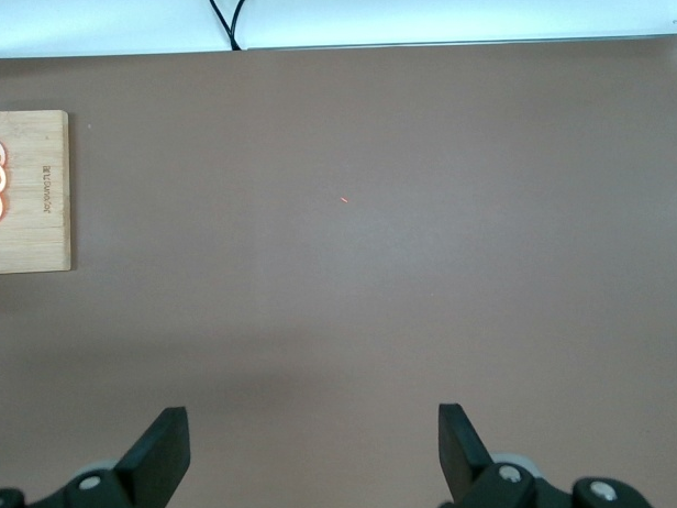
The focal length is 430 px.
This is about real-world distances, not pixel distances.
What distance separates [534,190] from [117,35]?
0.69 meters

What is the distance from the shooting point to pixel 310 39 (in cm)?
66.0

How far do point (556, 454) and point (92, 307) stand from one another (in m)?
0.73

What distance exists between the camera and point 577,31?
66.6cm

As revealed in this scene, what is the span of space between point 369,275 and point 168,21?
49.8 centimetres

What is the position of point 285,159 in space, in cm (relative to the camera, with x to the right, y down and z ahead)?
(-8.1, -14.4, 65.3)

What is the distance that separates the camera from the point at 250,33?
2.160ft

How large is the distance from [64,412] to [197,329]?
0.23 m

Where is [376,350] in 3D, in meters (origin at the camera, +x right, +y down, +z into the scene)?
(0.057, 0.145, 0.639)

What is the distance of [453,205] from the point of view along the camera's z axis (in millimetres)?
653

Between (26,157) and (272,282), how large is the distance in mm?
410

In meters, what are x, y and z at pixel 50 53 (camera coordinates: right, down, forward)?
(-0.444, -0.309, 0.656)

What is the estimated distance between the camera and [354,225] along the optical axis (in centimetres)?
64.9

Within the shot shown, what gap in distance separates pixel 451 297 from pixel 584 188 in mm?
271

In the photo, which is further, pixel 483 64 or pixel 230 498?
pixel 483 64

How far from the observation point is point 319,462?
0.63m

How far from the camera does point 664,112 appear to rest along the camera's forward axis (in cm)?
66.5

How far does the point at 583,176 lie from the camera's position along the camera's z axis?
65.8 cm

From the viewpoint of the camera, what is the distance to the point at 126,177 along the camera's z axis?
648 mm
